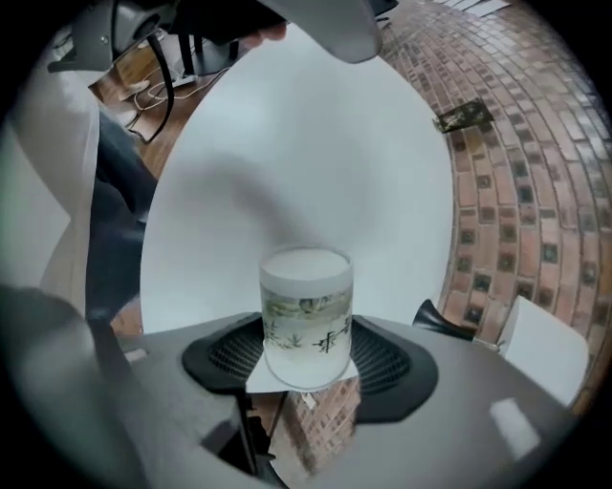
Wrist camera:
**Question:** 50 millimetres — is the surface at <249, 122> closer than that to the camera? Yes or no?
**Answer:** no

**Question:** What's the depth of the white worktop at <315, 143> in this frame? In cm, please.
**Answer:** 14.7 centimetres

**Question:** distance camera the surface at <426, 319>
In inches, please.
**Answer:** 9.7 inches

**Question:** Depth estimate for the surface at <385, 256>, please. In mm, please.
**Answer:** 201 millimetres

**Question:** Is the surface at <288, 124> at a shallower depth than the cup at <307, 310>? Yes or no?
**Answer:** no

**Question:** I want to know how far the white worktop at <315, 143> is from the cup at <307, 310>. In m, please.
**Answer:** 0.168 metres

